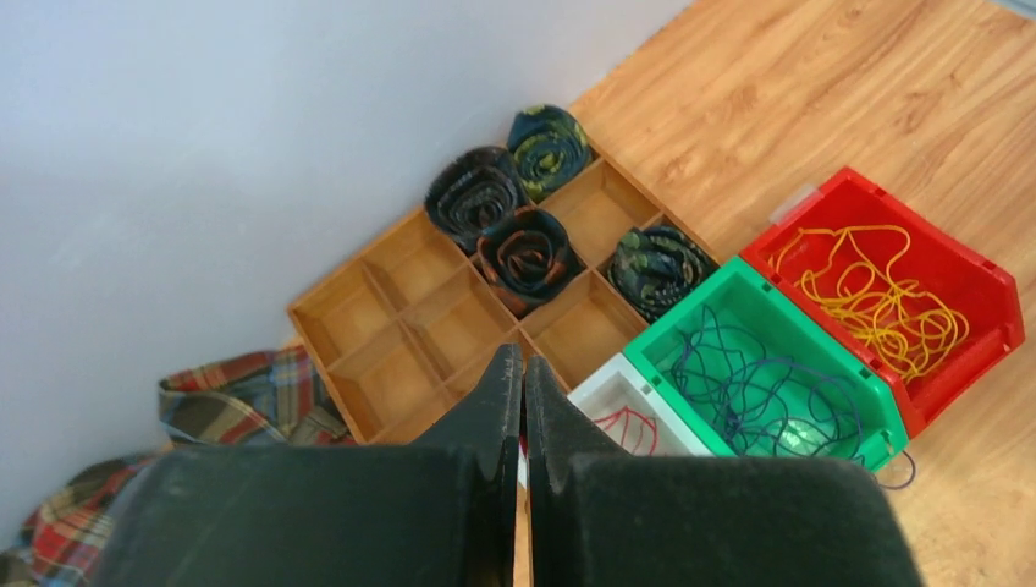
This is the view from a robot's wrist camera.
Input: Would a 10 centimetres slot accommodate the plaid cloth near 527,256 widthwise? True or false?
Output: true
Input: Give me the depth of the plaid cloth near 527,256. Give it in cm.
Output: 49.7
